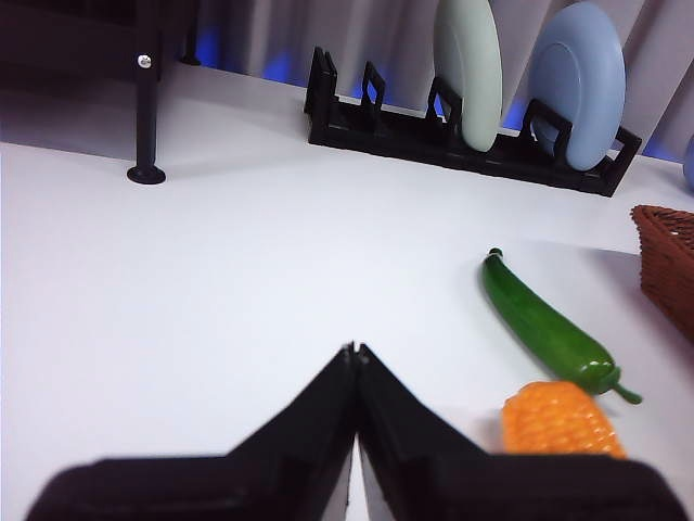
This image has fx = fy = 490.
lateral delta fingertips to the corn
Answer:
In the left-right direction, the corn is displaced from the claw by 3.5 inches right.
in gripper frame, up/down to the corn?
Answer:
In the wrist camera image, the vertical offset of the corn from the gripper's pointing line is 2.7 inches down.
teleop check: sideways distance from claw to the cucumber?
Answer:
The lateral move that lines the hand up with the cucumber is 4.8 inches right.
